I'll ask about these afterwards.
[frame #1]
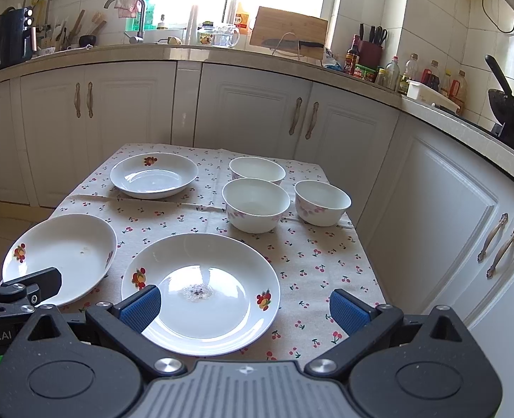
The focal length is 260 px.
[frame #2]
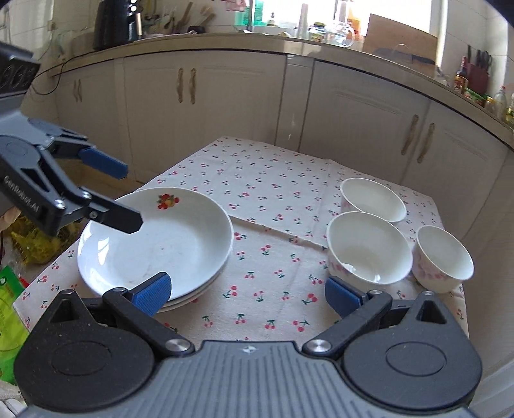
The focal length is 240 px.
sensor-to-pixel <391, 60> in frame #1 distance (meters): 0.98
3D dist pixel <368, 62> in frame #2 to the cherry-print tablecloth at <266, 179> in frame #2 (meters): 0.46
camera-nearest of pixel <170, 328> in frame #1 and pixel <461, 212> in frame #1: pixel <170, 328> in frame #1
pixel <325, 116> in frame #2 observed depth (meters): 0.67
